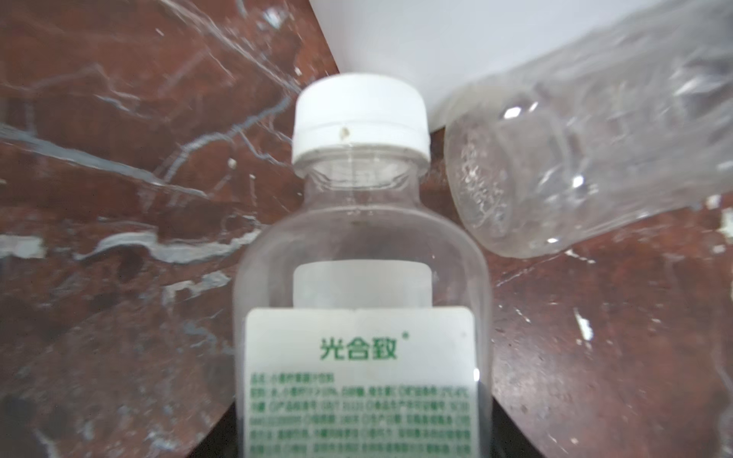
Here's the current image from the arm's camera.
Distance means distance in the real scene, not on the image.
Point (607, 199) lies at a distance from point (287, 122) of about 13.4 centimeters.
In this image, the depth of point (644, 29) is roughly 7.7 centimeters.
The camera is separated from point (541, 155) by 7.1 centimeters.
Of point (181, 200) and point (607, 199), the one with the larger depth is point (181, 200).
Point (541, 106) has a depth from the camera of 7.2 centimeters.
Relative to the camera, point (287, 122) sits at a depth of 13.6 centimeters.
